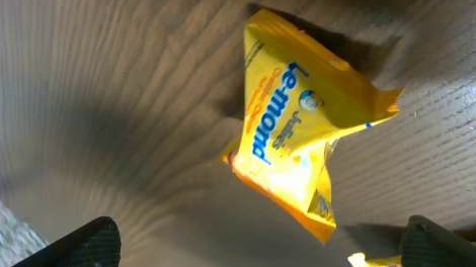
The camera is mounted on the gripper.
In the wrist camera view, aligning the jaws with the yellow packet at [314, 102] takes a move of 2 centimetres to the right and 3 centimetres up.
